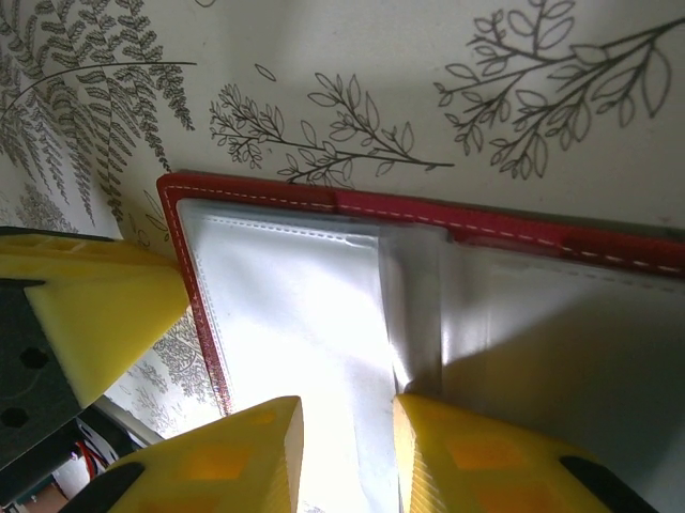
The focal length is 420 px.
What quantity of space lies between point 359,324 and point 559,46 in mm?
63

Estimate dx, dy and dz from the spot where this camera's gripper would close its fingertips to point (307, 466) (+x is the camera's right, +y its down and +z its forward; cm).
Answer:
(-1.4, 3.5, 4.7)

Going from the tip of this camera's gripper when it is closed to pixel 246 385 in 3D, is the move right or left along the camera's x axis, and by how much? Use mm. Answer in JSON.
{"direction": "left", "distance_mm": 34}

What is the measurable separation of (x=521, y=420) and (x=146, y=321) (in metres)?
0.102

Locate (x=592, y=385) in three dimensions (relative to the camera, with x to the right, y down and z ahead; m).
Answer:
(0.041, 0.021, 0.069)

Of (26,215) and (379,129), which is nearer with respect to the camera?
(379,129)

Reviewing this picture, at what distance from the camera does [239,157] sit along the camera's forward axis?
0.098 metres

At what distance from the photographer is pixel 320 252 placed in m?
0.090

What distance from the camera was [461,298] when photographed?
0.249 ft

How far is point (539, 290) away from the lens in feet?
0.220

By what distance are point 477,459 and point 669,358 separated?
32 millimetres

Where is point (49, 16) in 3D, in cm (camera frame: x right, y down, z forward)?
(-8.5, -6.9, 11.8)

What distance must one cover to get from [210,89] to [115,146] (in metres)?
0.053

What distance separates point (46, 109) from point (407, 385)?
0.496 feet

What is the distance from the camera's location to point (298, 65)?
0.257 feet

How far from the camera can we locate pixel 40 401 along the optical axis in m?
0.109

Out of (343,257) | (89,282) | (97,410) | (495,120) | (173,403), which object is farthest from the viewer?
(97,410)

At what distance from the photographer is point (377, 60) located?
0.069 m

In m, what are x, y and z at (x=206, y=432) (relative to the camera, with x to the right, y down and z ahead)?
(-0.025, 0.031, 0.073)

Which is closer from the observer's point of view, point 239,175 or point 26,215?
point 239,175

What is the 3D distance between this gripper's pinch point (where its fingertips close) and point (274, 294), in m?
0.035

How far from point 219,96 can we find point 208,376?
0.112m

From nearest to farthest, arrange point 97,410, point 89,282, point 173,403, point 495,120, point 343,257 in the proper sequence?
point 495,120 → point 343,257 → point 89,282 → point 173,403 → point 97,410

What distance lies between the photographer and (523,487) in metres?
0.058

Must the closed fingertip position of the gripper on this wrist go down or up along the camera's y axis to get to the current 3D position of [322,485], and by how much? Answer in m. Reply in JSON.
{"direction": "down", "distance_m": 0.042}

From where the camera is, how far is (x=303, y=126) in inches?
3.30

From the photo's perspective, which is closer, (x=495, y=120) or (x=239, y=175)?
(x=495, y=120)
